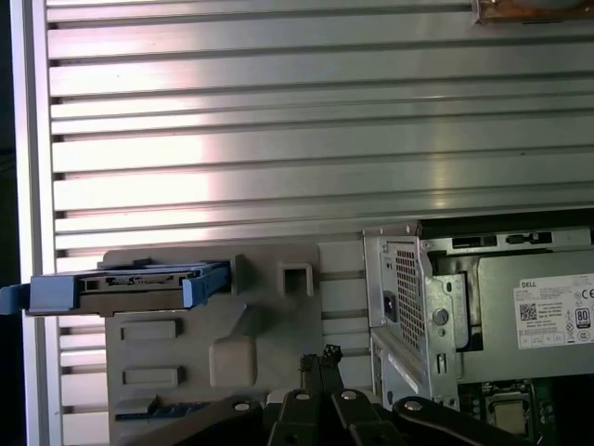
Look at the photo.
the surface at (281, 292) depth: 0.335 m
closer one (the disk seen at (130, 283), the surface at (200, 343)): The disk seen at (130, 283)
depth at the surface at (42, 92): 0.378 m
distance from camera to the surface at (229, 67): 0.381 m
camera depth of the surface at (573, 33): 0.391 m
